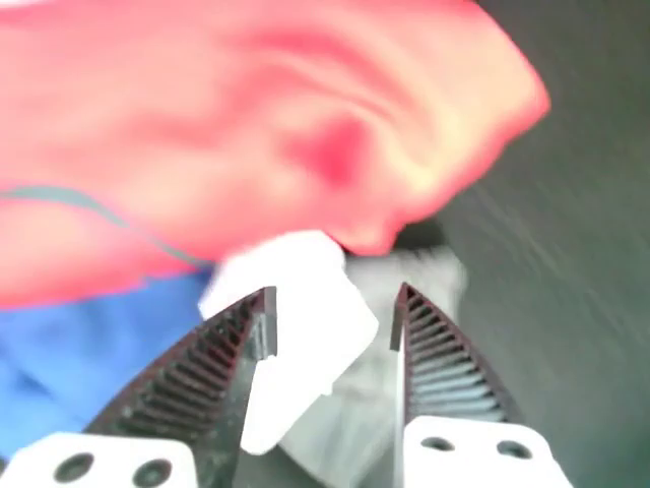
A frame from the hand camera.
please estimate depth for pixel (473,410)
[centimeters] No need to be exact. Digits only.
9

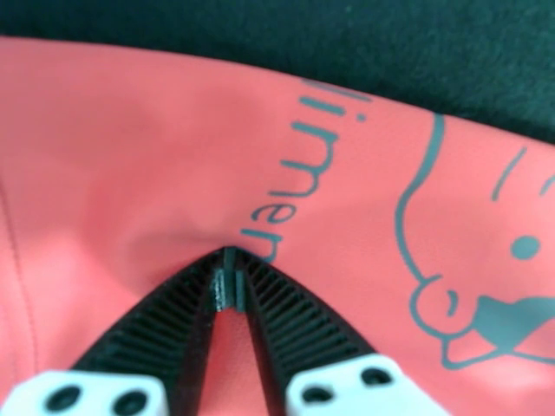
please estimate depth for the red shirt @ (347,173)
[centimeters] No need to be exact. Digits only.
12

